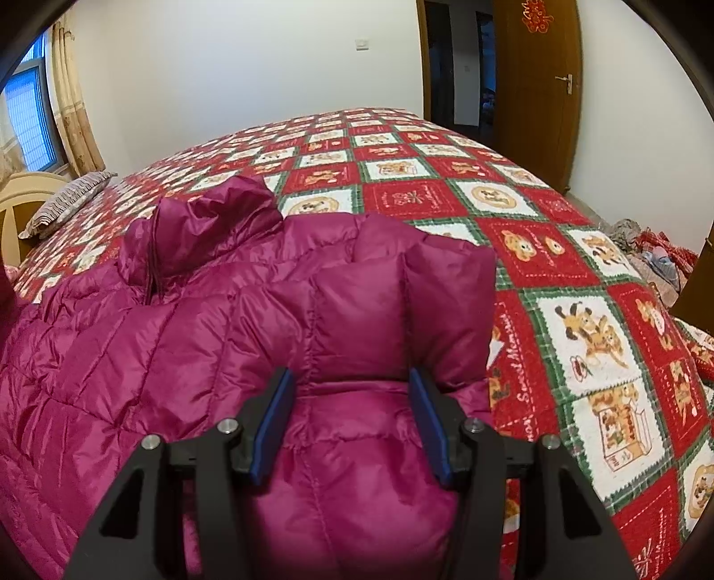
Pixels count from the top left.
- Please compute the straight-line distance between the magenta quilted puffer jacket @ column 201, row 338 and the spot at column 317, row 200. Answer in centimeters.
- 20.5cm
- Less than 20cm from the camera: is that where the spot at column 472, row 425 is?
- yes
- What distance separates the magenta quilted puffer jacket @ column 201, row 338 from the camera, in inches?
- 5.0in
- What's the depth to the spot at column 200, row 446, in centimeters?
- 6.2cm
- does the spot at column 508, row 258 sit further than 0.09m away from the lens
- yes
